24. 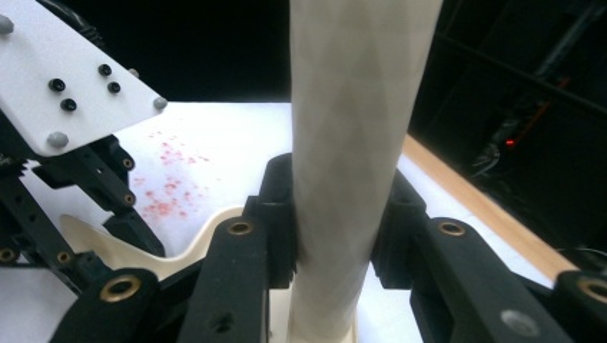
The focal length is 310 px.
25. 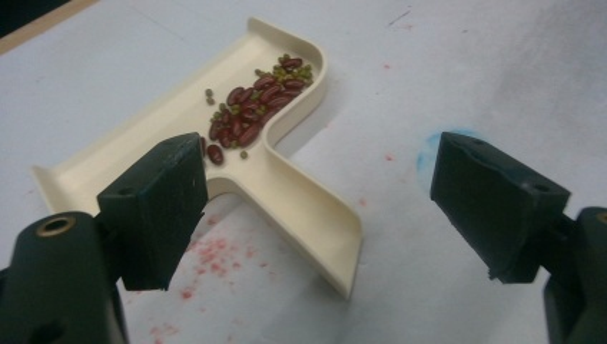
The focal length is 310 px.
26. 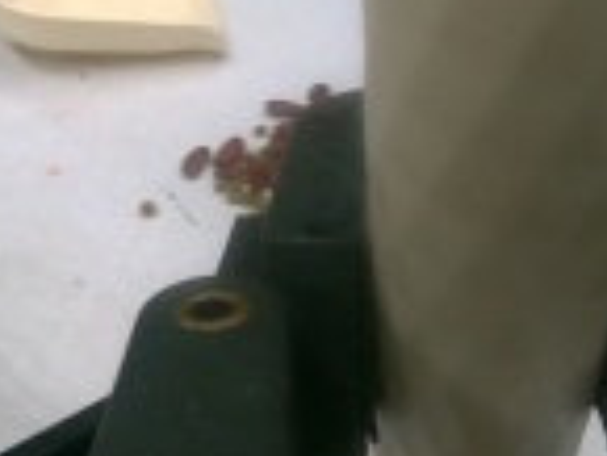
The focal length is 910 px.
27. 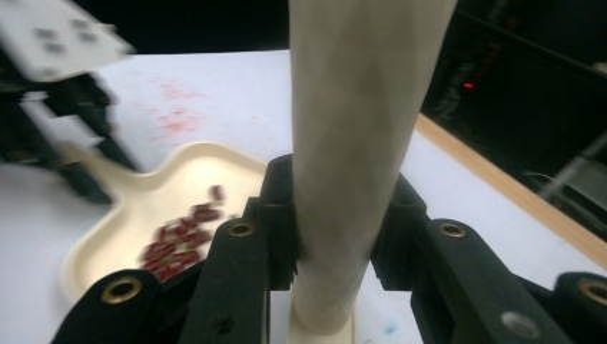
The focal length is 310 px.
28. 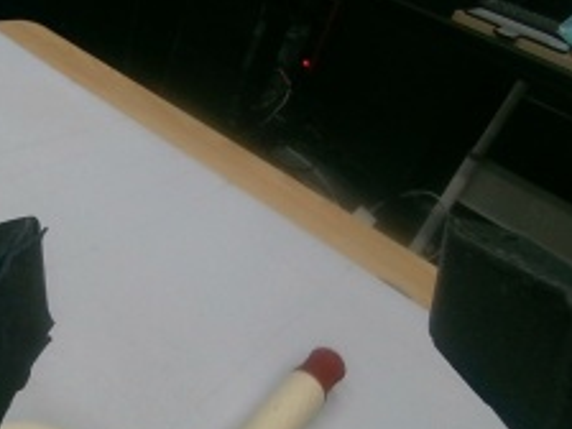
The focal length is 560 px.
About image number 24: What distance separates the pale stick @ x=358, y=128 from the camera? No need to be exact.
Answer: 2 inches
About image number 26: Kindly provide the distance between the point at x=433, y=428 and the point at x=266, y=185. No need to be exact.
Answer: 10 inches
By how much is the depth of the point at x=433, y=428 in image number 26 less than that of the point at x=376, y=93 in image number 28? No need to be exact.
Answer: 69 inches
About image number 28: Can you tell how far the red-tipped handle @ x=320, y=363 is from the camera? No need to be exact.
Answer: 12 inches
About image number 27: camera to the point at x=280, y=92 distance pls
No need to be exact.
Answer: 18 inches
